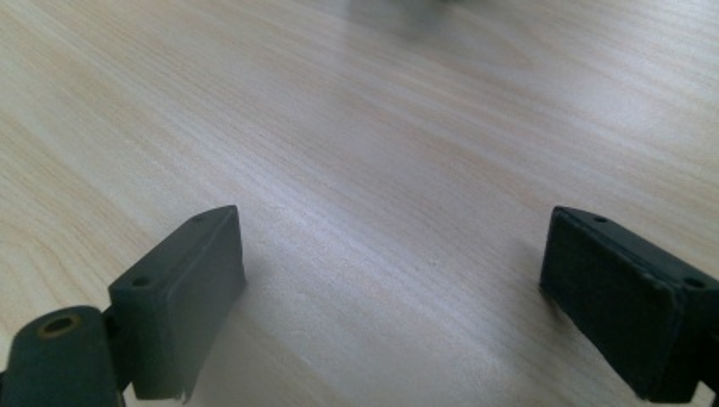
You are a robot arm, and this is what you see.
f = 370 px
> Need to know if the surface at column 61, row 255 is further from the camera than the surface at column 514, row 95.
Nope
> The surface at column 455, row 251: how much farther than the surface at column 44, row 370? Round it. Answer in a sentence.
The additional distance from the camera to the surface at column 455, row 251, beyond the surface at column 44, row 370, is 6 cm.
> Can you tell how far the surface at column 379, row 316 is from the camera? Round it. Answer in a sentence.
The depth of the surface at column 379, row 316 is 10 cm.
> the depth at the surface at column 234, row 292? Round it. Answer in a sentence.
As far as I can tell, the surface at column 234, row 292 is 10 cm from the camera.
